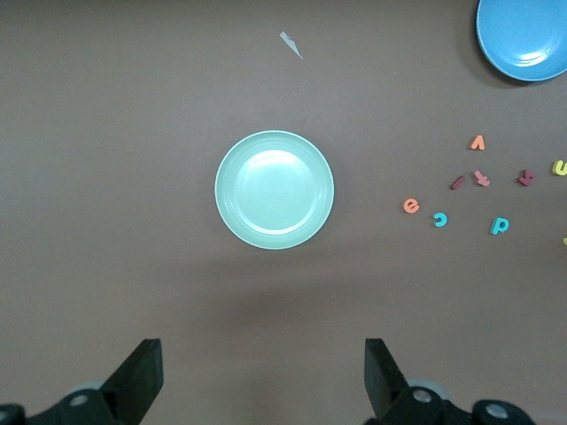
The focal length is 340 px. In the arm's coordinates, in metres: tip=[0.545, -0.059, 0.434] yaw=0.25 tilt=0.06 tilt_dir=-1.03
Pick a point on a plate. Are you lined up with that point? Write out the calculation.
Plate: at (275, 186)
Where the gripper would land: (275, 215)
Gap right in the picture ≈ 0.000 m
Gap up in the picture ≈ 0.051 m
Picture right, in the arm's axes = (cos(yaw), sin(yaw)) = (cos(0.25), sin(0.25)) = (0.969, 0.247)
Picture up, in the arm's axes = (-sin(yaw), cos(yaw)) = (-0.247, 0.969)
Move = gap right × picture right + gap up × picture up = 0.000 × (0.969, 0.247) + 0.051 × (-0.247, 0.969) = (-0.013, 0.049) m
Target = tip + move = (0.545, -0.059) + (-0.013, 0.049) = (0.532, -0.010) m
Length of the move = √((-0.013)² + 0.049²) = 0.051 m
Lined up (within 0.02 m)? 0.051 ≥ 0.02, so no
